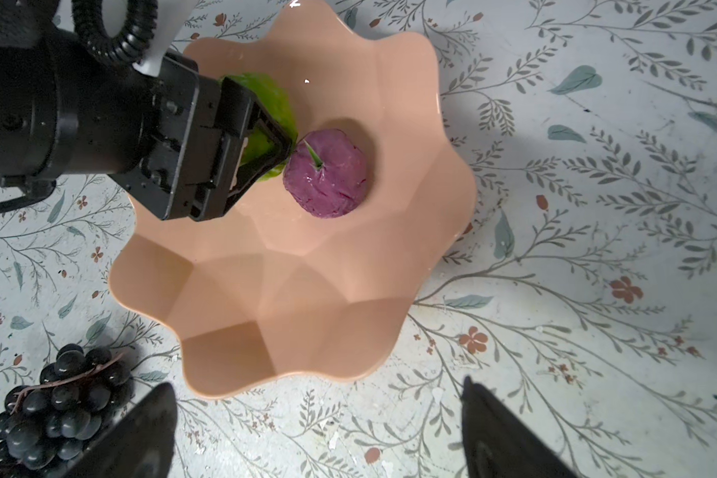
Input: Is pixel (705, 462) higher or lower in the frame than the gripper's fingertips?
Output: lower
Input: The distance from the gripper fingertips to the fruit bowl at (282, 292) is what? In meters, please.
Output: 0.158m
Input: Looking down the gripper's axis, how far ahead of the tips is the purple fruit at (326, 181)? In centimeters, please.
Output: 14.7cm
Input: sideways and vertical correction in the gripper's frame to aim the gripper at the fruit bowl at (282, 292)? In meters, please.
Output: 0.025m to the left, 0.077m down
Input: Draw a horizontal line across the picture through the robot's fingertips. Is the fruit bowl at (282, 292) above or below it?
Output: above
